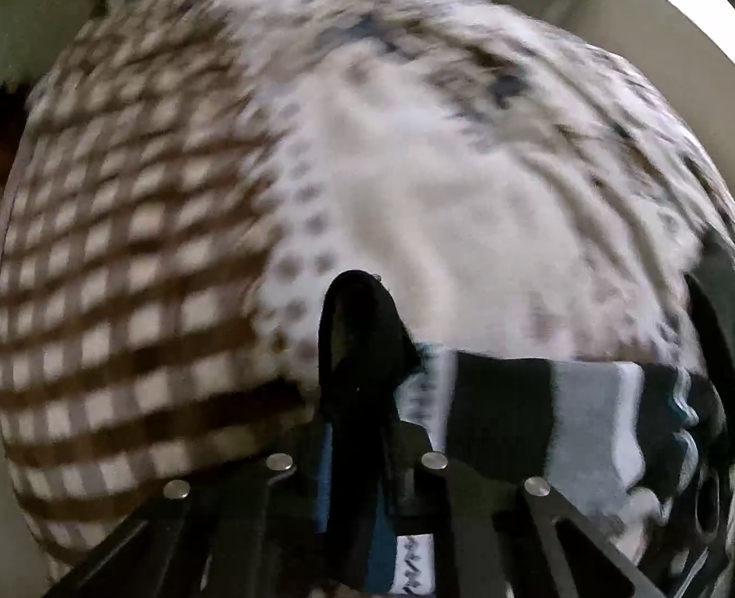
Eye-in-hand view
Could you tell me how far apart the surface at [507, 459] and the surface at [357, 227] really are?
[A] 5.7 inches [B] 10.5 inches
A
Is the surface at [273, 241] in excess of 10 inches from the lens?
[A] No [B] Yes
A
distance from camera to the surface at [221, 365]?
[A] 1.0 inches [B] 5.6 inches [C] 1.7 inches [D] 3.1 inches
B
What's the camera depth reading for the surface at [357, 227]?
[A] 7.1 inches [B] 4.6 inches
A
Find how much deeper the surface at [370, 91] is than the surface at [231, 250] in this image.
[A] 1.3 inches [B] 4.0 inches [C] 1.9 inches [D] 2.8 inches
D
